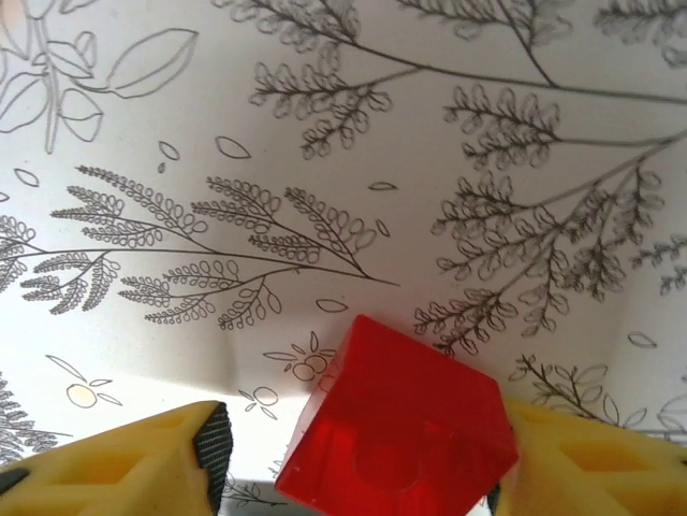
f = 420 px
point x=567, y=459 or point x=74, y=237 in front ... point x=567, y=459
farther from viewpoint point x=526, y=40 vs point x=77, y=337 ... point x=77, y=337
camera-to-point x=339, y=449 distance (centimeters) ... 8
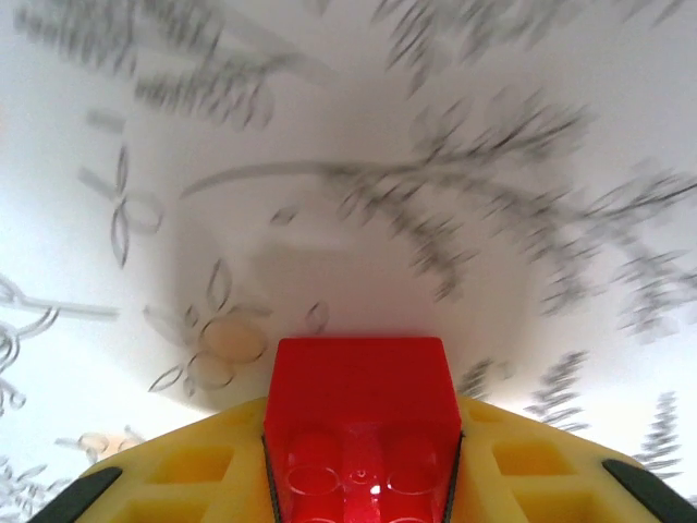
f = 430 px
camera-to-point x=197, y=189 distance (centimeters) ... 7
